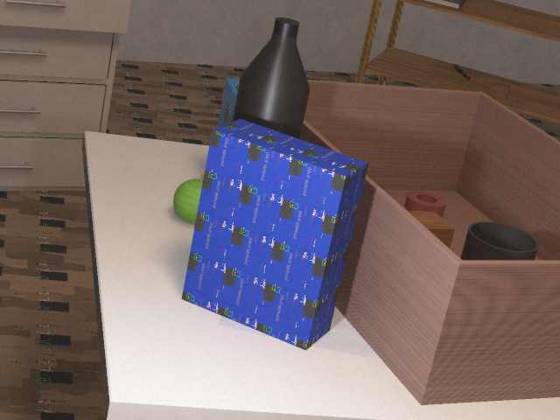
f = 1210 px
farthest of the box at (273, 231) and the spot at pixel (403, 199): The spot at pixel (403, 199)
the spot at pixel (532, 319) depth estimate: 4.3 ft
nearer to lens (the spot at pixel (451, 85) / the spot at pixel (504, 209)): The spot at pixel (504, 209)
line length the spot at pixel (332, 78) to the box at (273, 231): 11.9 ft
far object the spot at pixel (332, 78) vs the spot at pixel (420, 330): The spot at pixel (332, 78)
